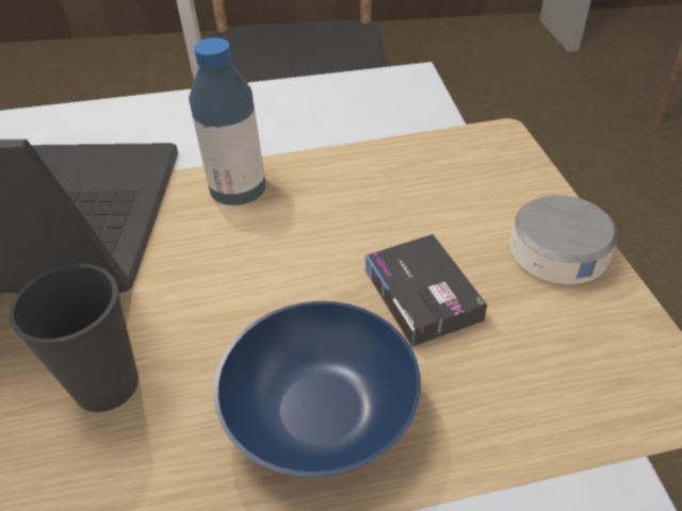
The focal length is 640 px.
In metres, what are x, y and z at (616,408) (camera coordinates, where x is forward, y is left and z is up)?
(0.460, -0.197, -0.109)

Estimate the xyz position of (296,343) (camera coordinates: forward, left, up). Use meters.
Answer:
(0.491, 0.034, -0.067)

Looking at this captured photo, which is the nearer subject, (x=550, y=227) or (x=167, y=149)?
(x=550, y=227)

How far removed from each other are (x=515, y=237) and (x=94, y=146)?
451mm

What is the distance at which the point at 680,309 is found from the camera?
1.56 m

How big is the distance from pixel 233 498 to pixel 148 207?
1.008ft

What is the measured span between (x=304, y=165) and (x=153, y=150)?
16.1 cm

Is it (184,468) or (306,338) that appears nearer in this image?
(184,468)

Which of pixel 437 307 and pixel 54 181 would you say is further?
pixel 437 307

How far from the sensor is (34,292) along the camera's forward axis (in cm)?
43.6

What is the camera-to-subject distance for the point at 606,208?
1.83 metres

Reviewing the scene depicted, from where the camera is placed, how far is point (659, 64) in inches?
94.37

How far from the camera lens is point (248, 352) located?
1.547 feet

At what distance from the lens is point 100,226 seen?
599 millimetres

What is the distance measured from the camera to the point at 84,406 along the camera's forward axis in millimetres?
466

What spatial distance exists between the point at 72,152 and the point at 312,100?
27.6cm

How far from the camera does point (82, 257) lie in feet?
1.64
